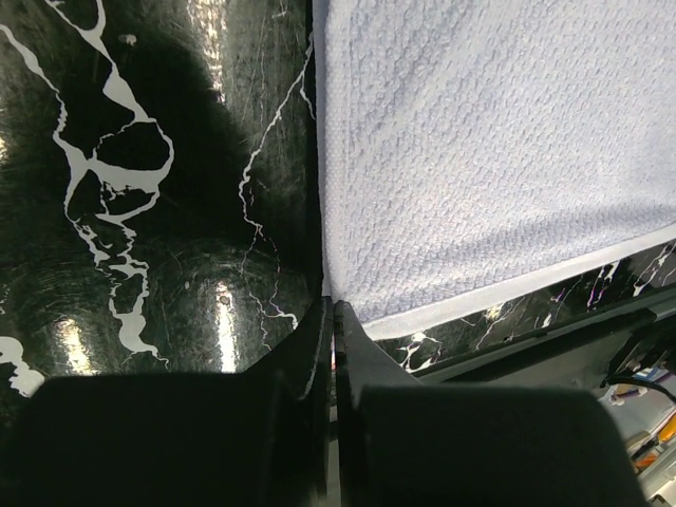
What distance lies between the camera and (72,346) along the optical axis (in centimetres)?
12.8

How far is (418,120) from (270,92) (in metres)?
0.049

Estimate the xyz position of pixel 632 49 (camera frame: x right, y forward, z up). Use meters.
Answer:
(0.113, 0.157, 0.080)

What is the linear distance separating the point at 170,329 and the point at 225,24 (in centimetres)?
9.7

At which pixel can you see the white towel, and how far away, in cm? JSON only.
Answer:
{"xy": [486, 157], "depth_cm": 15.3}

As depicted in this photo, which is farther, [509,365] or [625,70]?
[509,365]

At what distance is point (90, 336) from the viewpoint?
5.09 inches

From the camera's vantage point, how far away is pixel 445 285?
17.4 centimetres

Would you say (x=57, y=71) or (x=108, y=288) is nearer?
(x=57, y=71)

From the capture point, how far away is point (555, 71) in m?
0.147

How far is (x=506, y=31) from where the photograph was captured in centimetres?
13.0

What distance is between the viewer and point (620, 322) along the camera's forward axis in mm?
340

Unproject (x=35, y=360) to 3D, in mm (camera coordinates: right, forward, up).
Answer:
(-94, 125, -32)

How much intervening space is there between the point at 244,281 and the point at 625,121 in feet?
0.576

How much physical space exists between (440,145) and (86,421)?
13.3 centimetres

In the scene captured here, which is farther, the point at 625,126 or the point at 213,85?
the point at 625,126

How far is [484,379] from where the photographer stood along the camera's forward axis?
282mm

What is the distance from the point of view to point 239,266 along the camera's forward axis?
140mm
